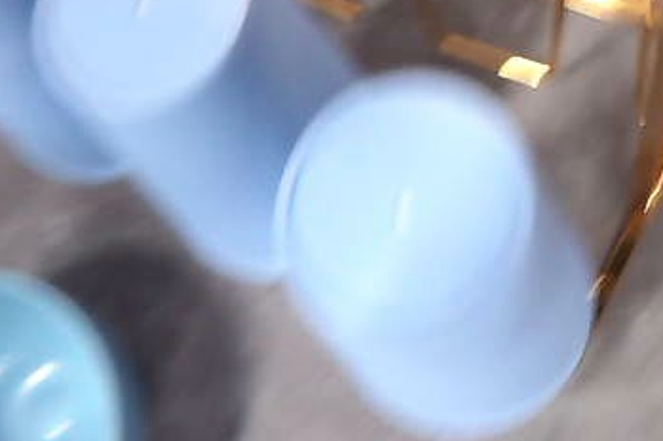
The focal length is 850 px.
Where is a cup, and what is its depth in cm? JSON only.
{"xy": [171, 38], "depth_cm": 20.4}
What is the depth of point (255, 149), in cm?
22.8
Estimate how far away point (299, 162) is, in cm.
19.1
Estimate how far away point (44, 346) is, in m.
0.348
